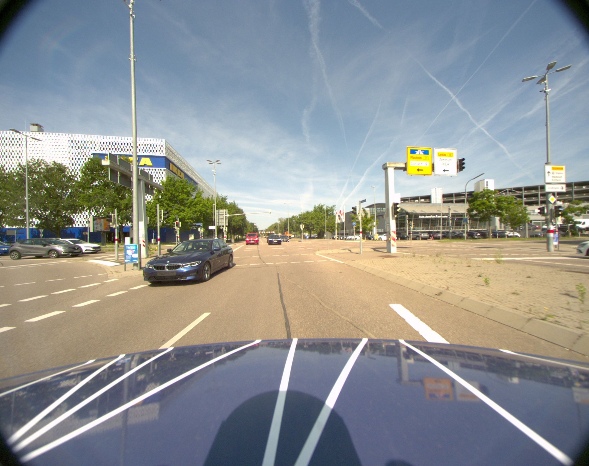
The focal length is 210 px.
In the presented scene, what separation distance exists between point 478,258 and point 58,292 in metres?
18.1

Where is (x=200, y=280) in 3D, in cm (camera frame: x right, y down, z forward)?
(-296, 141, 643)

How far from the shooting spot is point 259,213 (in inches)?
1468

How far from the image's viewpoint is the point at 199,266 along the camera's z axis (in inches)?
260

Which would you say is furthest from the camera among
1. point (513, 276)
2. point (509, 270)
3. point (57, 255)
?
point (57, 255)

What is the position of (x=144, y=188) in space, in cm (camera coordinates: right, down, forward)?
(-1131, -352, 1550)

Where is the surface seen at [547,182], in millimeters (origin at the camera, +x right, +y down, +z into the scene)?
(17575, -3660, 14441)

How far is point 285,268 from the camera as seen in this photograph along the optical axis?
9.76 m

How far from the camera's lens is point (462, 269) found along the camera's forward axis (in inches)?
283

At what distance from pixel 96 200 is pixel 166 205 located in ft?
40.0

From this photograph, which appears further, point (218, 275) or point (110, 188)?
point (110, 188)

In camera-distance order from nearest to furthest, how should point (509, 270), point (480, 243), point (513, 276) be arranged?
point (513, 276) < point (509, 270) < point (480, 243)

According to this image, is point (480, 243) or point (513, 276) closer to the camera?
point (513, 276)

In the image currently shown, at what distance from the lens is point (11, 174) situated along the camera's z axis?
4410cm

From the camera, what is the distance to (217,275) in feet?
28.4

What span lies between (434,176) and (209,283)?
48.4 ft

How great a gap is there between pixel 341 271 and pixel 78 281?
10.6 meters

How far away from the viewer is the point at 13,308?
5198mm

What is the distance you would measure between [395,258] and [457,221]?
6917cm

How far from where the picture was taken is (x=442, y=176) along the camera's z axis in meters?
13.5

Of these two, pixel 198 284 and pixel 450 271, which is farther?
pixel 450 271

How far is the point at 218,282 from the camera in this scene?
7.32 metres

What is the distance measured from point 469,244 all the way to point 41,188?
72.0 metres
